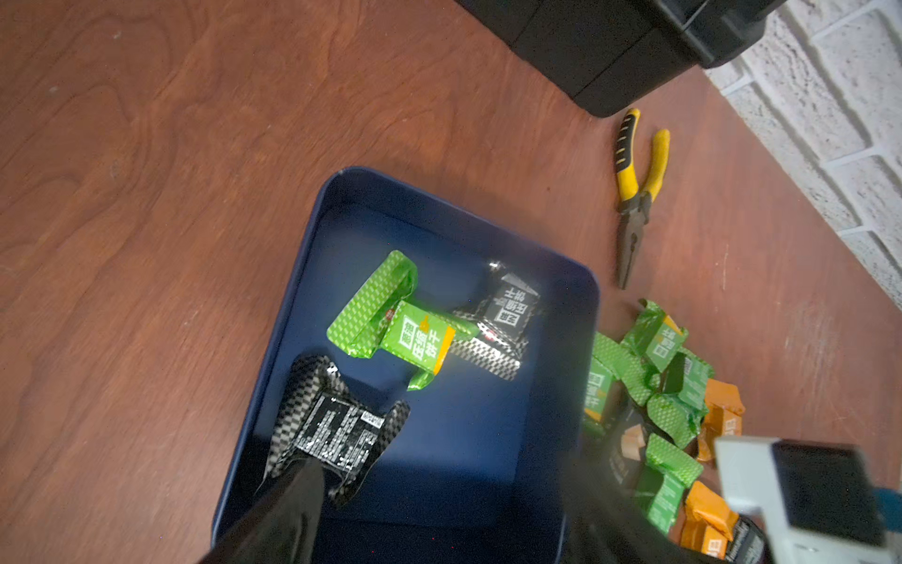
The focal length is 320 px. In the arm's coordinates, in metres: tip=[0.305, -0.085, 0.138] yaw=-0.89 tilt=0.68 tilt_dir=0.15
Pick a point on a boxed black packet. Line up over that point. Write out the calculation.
Boxed black packet: at (515, 313)
Spot straight below the gripper: (374, 388)
Gap right in the picture ≈ 0.095 m
Gap up in the picture ≈ 0.047 m
Picture right, in the arm's axes = (cos(yaw), sin(yaw)) = (cos(-0.89), sin(-0.89)) = (0.629, -0.777)
Picture up, in the arm's axes = (-sin(yaw), cos(yaw)) = (0.777, 0.629)
Move = gap right · picture right + gap up · picture up = 0.095 · (0.629, -0.777) + 0.047 · (0.777, 0.629) = (0.096, -0.044) m
Goal = tip + move = (0.305, -0.085) + (0.096, -0.044) = (0.401, -0.129) m
Length of the move = √(0.096² + (-0.044)²) = 0.106 m
Lined up before the move (within 0.02 m)? 0.106 ≥ 0.02, so no
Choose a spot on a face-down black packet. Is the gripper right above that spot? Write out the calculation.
Face-down black packet: at (331, 437)
Spot straight below the gripper: (374, 388)
Gap right in the picture ≈ -0.027 m
Gap up in the picture ≈ -0.021 m
Picture right, in the arm's axes = (cos(yaw), sin(yaw)) = (cos(-0.89), sin(-0.89)) = (0.629, -0.777)
Picture up, in the arm's axes = (-sin(yaw), cos(yaw)) = (0.777, 0.629)
Move = gap right · picture right + gap up · picture up = -0.027 · (0.629, -0.777) + (-0.021) · (0.777, 0.629) = (-0.033, 0.008) m
Goal = tip + move = (0.305, -0.085) + (-0.033, 0.008) = (0.272, -0.077) m
Length of the move = √((-0.033)² + 0.008²) = 0.034 m
Lined up (within 0.02 m)? 0.034 ≥ 0.02, so no
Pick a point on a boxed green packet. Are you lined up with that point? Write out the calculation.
Boxed green packet: at (415, 342)
Spot straight below the gripper: (374, 388)
Gap right in the picture ≈ 0.021 m
Gap up in the picture ≈ 0.029 m
Picture right, in the arm's axes = (cos(yaw), sin(yaw)) = (cos(-0.89), sin(-0.89)) = (0.629, -0.777)
Picture up, in the arm's axes = (-sin(yaw), cos(yaw)) = (0.777, 0.629)
Move = gap right · picture right + gap up · picture up = 0.021 · (0.629, -0.777) + 0.029 · (0.777, 0.629) = (0.036, 0.002) m
Goal = tip + move = (0.305, -0.085) + (0.036, 0.002) = (0.341, -0.083) m
Length of the move = √(0.036² + 0.002²) = 0.036 m
Lined up (within 0.02 m)? 0.036 ≥ 0.02, so no
